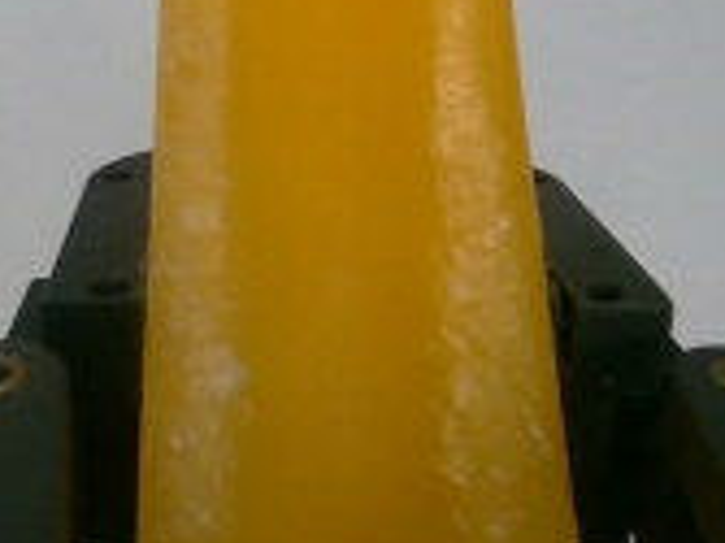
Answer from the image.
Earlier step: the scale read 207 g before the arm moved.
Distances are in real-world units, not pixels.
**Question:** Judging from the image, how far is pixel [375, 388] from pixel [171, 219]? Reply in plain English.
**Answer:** Measured point to point, pixel [375, 388] and pixel [171, 219] are 0.9 inches apart.

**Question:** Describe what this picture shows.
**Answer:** A long, glossy yellow-orange object fills the middle of the view between two dark gripper jaws, against a plain pale grey background.

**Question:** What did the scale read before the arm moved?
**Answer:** The scale read 207 g.

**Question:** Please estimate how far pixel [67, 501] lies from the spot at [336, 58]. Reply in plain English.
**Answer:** The Euclidean distance from pixel [67, 501] to the spot at [336, 58] measures 1.7 inches.

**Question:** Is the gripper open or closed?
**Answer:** The gripper is partly open, with its jaws apart on either side of the object between them.

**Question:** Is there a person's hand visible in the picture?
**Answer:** No, there is no hand in view.

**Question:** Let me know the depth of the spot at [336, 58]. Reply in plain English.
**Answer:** In camera coordinates, the spot at [336, 58] has a depth of 3.2 inches.

